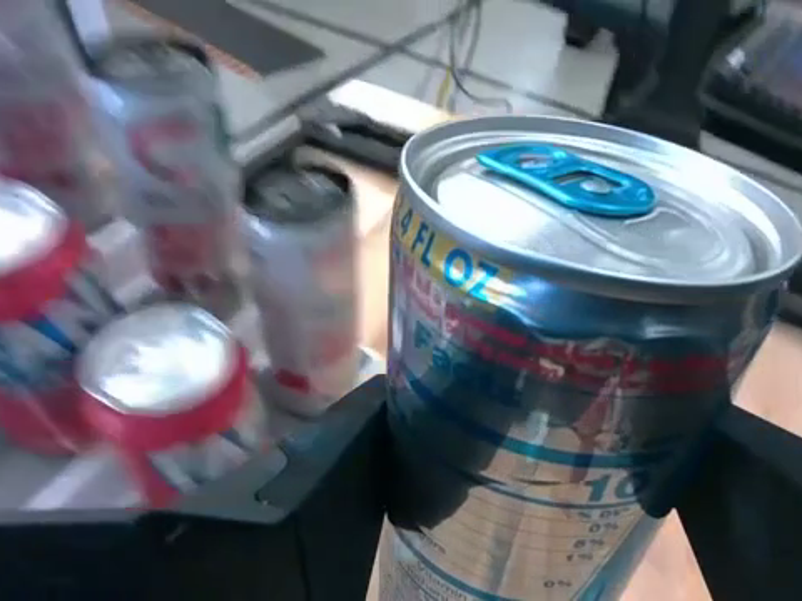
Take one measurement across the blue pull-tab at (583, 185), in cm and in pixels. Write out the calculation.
Real span ~ 2.1 cm
Edges: (492, 150), (649, 210)
Span in pixels = sqrt((649 - 492)**2 + (210 - 150)**2) = 168 px
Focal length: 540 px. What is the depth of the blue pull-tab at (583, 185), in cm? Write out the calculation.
Depth = focal length * real span / span in pixels = 540 * 2.1 / 168 = 6.8 cm
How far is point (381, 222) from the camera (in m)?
0.555
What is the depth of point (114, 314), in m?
0.246
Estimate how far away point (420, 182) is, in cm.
6.0
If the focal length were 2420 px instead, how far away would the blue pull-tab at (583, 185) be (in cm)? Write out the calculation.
Depth = focal length * real span / span in pixels = 2420 * 2.1 / 168 = 30.2 cm
